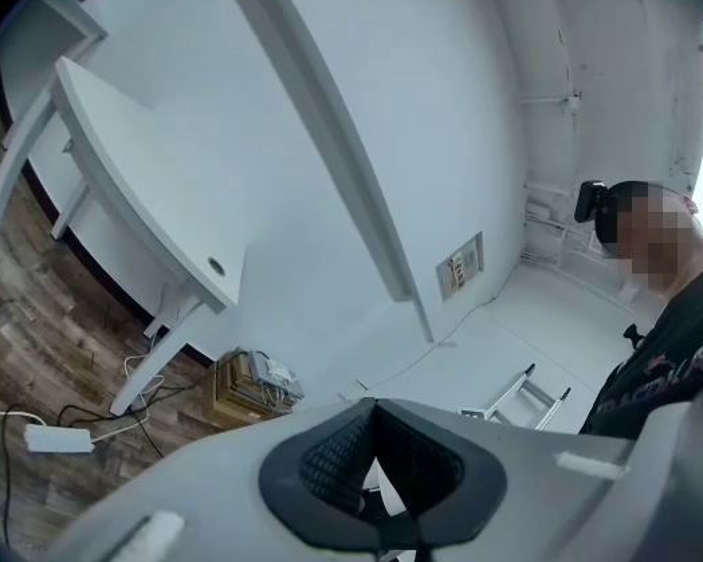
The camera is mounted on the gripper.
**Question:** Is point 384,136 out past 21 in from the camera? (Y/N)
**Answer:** Y.

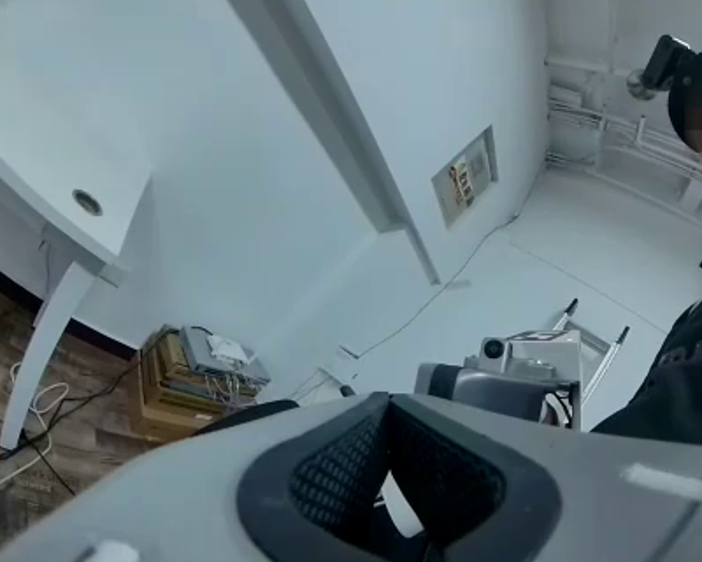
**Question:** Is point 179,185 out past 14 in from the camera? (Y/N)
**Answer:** Y.

